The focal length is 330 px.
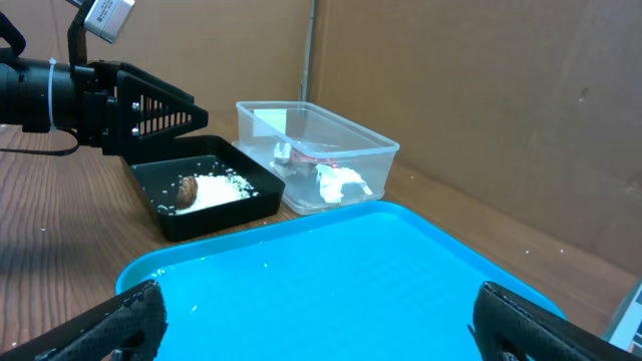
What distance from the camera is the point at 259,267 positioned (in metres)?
0.380

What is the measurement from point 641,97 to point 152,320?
0.618 meters

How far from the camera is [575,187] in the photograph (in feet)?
1.693

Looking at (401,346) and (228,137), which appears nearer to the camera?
(401,346)

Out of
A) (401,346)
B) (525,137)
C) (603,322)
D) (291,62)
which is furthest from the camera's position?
(291,62)

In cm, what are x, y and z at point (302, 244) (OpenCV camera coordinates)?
(-2.1, 8.7, 43.3)

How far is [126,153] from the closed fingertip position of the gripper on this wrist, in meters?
0.241

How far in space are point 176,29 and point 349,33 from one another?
455 millimetres

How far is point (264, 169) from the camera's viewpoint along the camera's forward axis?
53.1cm

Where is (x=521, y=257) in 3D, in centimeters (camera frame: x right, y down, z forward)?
(30.1, 11.6, 47.8)

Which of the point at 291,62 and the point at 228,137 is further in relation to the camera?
the point at 291,62

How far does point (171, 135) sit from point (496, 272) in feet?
1.338

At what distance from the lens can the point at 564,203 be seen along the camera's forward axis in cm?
53.2

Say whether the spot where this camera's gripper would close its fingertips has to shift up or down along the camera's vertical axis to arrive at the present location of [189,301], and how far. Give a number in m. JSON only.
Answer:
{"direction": "down", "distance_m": 0.086}

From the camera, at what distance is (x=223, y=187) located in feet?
1.781

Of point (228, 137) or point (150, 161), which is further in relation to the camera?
point (228, 137)

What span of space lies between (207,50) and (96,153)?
17.37 inches

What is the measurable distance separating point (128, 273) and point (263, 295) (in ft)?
0.455

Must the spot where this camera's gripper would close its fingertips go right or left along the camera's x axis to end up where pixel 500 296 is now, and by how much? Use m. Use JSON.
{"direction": "right", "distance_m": 0.047}

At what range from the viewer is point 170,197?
494 millimetres

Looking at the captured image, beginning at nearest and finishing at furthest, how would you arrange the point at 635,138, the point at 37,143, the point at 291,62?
the point at 635,138, the point at 37,143, the point at 291,62

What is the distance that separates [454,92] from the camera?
2.151 ft

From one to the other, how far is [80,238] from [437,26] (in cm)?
71.2

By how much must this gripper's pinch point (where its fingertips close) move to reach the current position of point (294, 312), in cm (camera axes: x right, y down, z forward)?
(-2.3, 9.9, 23.1)

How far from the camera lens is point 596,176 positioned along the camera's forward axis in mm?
493

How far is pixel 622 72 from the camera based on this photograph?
0.451 metres

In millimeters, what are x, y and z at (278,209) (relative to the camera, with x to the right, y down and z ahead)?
(-62, 47, 508)
